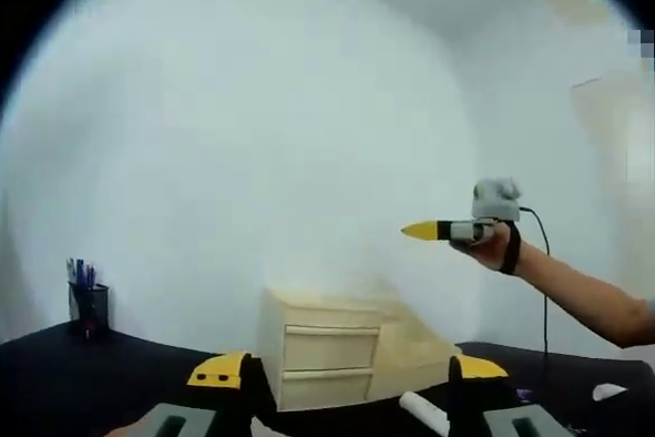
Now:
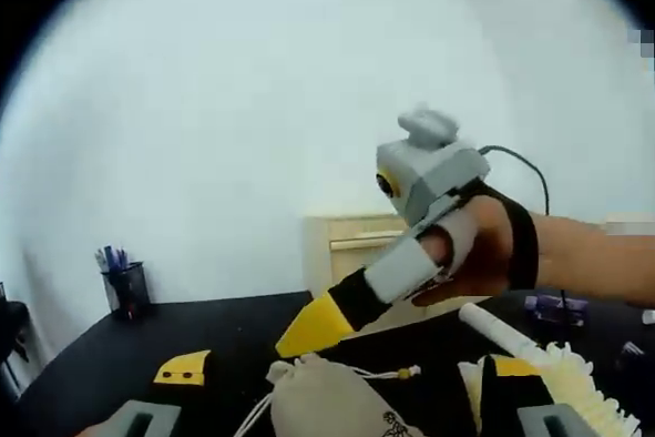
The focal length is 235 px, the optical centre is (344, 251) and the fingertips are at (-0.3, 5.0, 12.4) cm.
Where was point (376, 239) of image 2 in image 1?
[328, 329]
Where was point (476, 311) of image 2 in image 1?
[416, 400]
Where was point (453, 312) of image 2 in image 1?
[394, 398]
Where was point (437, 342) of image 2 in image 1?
[374, 425]
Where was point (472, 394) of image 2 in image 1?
out of view
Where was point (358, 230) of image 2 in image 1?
[313, 319]
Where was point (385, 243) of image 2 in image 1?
[336, 334]
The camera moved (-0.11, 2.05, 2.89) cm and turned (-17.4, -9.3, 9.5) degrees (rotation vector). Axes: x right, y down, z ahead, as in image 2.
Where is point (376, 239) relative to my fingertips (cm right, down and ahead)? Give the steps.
Same point in image 1: (328, 329)
Lens distortion: too large to triangulate
Estimated depth ≈ 26.2 cm
Right of the camera = (x − centre x) × depth ÷ focal length = (376 − 344) × 26.2 ÷ 235 = 3.6 cm
Down from the camera = (y − centre y) × depth ÷ focal length = (239 − 251) × 26.2 ÷ 235 = -1.3 cm
Offset = (right, down, depth) − fingertips = (3.6, -1.3, 26.2) − (-0.3, 5.0, 12.4) = (3.9, -6.3, 13.8) cm
Would closing now pinch that exact spot? no
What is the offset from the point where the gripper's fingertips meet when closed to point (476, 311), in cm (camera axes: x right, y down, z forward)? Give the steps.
Same point in image 1: (416, 400)
Lens distortion: too large to triangulate
Estimated depth ≈ 25.9 cm
Right of the camera ≈ 16.7 cm
Down from the camera ≈ 7.6 cm
Offset = (right, down, depth) − fingertips = (16.7, 7.6, 25.9) − (-0.3, 5.0, 12.4) = (17.0, 2.6, 13.5) cm
Would closing now pinch that exact spot? no
